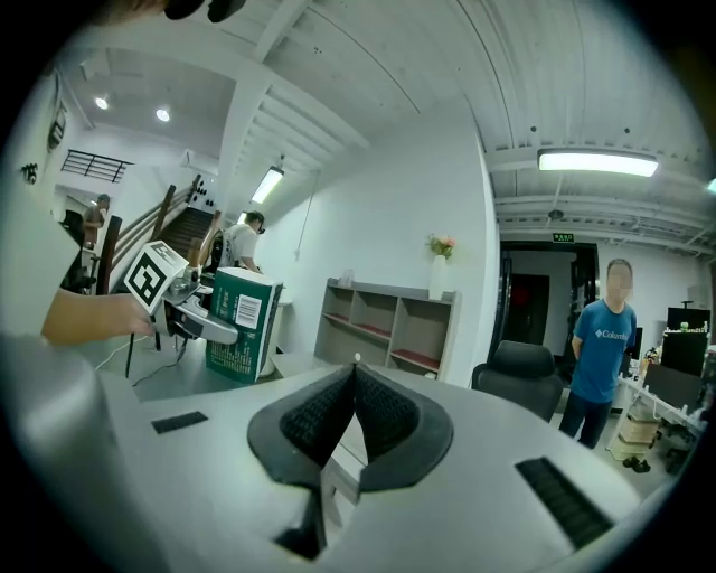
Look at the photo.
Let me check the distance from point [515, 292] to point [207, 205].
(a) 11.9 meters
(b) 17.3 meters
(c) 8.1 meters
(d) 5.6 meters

c

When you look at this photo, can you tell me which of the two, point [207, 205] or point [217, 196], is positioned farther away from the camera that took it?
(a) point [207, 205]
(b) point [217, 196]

a

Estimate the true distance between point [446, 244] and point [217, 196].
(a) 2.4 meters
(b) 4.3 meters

b

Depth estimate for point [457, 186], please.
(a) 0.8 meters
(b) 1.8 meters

a

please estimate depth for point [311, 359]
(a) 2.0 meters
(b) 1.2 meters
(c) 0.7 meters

b

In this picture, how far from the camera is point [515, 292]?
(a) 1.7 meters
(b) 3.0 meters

b

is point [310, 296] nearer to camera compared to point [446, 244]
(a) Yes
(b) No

b

